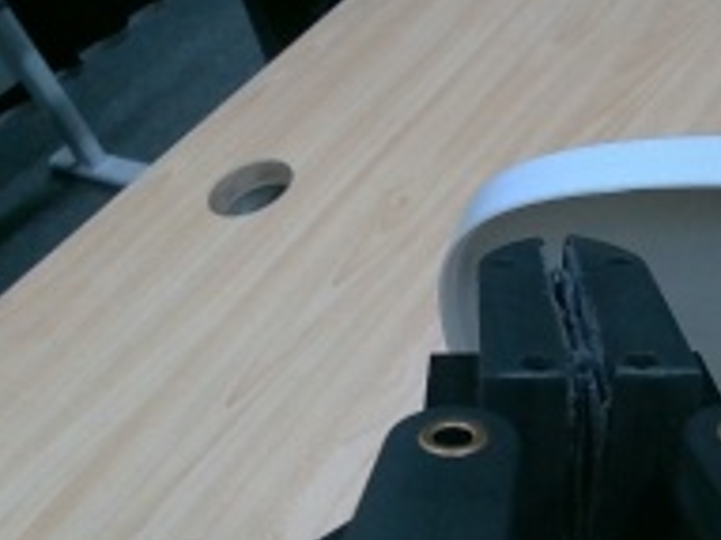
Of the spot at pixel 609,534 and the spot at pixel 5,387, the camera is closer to the spot at pixel 609,534.
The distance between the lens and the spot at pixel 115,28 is 234.3 centimetres.
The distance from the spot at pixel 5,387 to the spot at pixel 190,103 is 171.5 centimetres.
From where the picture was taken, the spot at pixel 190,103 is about 206.1 centimetres away.
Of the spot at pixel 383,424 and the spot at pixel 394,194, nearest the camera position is the spot at pixel 383,424.
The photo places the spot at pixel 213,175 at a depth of 49.9 centimetres.
